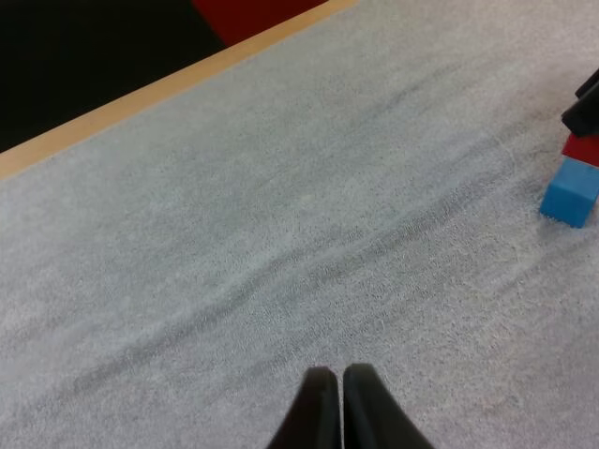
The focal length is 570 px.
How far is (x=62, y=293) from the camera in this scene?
20.97 inches

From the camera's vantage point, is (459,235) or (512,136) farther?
(512,136)

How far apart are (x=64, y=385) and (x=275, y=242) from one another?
21.6cm

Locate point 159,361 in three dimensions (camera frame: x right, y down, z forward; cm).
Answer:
(-11.6, 11.4, 47.7)

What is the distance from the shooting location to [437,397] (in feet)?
1.413

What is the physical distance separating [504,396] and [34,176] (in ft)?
1.724

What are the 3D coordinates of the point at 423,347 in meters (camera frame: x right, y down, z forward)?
(0.100, 0.099, 0.458)

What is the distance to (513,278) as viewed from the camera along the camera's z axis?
0.489m

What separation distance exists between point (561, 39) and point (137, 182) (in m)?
0.527

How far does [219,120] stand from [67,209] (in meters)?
0.193

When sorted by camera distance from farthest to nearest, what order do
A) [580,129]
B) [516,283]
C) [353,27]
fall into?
[353,27], [516,283], [580,129]

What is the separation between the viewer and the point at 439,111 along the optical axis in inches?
25.08

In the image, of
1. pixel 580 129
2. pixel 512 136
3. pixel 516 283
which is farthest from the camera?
pixel 512 136

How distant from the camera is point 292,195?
58.1 centimetres

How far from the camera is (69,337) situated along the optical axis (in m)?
0.501

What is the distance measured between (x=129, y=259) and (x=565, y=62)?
21.01 inches

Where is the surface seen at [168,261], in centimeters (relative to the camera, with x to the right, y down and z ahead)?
(-12.4, 3.6, 54.3)

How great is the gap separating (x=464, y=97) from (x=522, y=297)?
0.267 meters

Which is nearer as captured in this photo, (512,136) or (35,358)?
(35,358)

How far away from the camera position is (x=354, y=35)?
747 mm

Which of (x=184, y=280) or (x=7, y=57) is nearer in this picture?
(x=184, y=280)

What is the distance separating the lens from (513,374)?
435mm

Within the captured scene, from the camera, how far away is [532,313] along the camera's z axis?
0.466 meters
